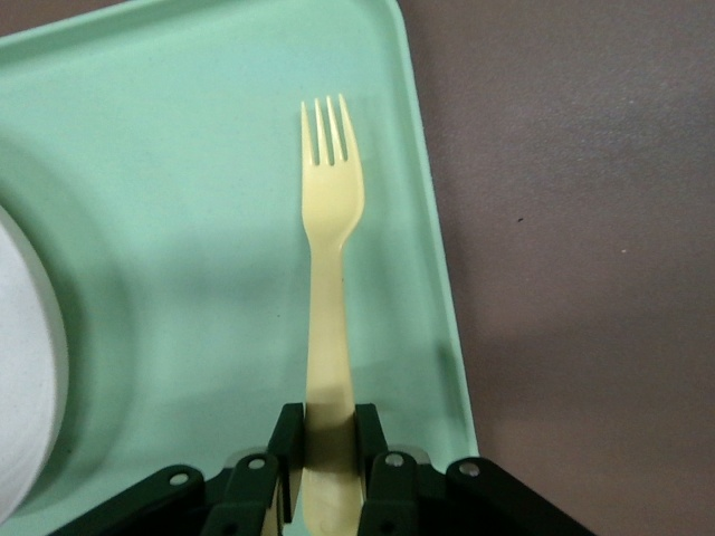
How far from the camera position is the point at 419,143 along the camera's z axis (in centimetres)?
15.5

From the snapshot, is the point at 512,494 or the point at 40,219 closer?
the point at 512,494

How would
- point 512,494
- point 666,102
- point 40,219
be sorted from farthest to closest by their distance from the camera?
point 40,219
point 666,102
point 512,494

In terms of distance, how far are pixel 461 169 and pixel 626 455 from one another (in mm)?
132

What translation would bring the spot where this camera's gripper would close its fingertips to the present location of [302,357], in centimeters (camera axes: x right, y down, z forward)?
(-1.3, -2.3, 1.6)

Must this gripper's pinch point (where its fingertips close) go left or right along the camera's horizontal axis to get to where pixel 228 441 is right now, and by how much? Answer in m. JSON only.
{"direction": "left", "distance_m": 0.047}

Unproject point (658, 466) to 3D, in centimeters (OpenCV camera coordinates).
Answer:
(11.9, 7.9, 17.1)

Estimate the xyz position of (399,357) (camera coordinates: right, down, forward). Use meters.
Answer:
(0.016, 0.036, 0.174)

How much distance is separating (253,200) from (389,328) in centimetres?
7.5

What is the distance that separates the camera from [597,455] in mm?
174

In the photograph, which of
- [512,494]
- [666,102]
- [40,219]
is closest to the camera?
[512,494]

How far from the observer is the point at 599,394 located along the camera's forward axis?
170 mm

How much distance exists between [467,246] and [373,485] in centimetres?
9.7

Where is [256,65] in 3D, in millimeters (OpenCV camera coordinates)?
(-40, -80, 167)

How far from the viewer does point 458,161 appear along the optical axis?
16.5cm

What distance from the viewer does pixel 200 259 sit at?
0.180 metres

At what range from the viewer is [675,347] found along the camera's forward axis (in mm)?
164

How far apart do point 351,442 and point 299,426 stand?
0.060ft

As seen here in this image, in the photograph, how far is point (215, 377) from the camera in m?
0.186

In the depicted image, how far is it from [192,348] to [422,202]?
0.115 m

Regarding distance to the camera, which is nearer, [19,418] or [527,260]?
[527,260]

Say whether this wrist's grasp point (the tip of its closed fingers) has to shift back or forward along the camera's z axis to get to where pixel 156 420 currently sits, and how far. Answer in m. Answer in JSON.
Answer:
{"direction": "forward", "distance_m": 0.029}

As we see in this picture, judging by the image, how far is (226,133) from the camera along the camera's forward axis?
0.564 ft

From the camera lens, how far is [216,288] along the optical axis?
0.181 meters

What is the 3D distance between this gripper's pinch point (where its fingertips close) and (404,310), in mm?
53

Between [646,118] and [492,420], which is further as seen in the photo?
[492,420]

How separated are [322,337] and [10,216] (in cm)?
13.7
